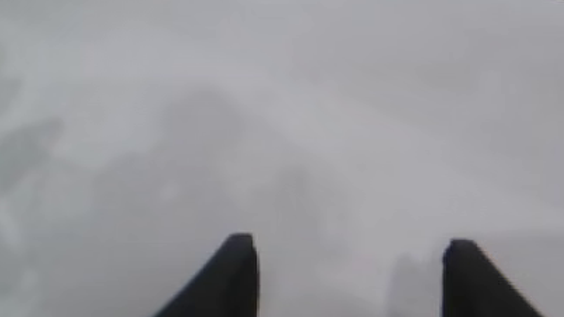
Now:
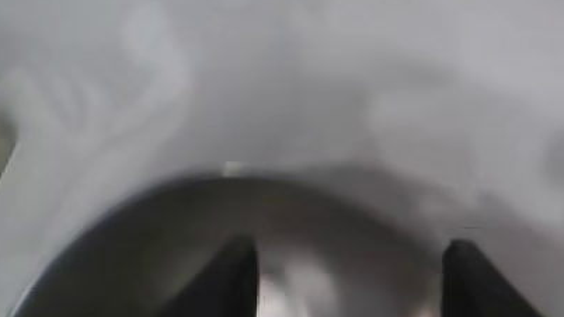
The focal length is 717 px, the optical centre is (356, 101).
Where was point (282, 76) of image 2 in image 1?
out of view
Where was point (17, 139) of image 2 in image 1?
out of view
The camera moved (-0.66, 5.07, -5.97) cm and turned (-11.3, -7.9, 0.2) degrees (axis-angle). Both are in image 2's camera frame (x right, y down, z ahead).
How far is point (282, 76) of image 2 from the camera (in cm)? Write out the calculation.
In image 1: out of view, so can't triangulate
Depth by eye ≈ 34.7 cm
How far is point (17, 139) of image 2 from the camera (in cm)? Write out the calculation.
In image 1: out of view, so can't triangulate
Depth by eye ≈ 39.0 cm
